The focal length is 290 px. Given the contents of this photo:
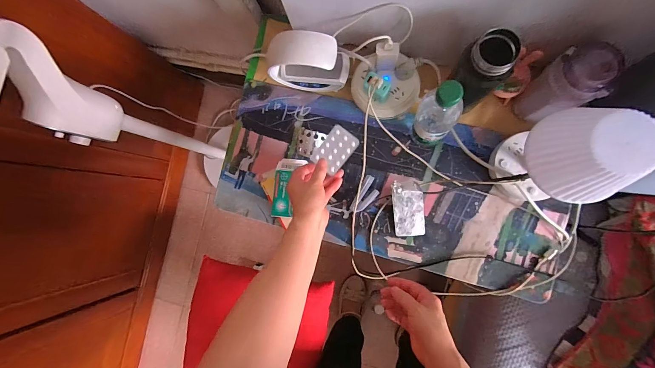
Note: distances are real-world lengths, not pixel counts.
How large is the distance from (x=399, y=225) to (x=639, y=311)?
448mm

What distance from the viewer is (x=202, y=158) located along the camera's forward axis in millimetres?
1300

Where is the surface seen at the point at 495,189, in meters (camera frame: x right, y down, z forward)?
(0.327, 0.010, 0.557)

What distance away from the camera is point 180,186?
4.303 feet

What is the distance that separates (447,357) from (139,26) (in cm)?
132.3

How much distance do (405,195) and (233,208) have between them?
376 millimetres

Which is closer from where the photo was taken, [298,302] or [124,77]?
[298,302]

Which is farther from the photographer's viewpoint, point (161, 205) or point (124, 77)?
point (161, 205)

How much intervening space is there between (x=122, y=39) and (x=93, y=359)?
1.17 meters

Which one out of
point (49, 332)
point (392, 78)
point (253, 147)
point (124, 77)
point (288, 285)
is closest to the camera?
point (288, 285)

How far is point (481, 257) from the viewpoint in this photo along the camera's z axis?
55.2 cm

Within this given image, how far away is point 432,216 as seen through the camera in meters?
0.58

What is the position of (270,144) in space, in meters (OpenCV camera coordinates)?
(-0.125, -0.087, 0.631)

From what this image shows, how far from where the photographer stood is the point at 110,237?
1.06m

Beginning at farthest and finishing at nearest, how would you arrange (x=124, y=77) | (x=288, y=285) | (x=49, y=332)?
(x=124, y=77)
(x=49, y=332)
(x=288, y=285)

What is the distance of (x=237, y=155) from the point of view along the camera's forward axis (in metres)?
0.64

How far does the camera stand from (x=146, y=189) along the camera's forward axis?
114.4cm

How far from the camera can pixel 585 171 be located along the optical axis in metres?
0.35

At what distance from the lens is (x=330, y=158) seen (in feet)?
1.73

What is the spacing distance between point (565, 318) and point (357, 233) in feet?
1.63

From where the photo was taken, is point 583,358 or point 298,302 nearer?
point 298,302

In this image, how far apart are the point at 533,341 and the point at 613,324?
15.2 cm

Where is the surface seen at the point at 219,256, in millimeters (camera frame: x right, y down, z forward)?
(-516, 345, 1370)
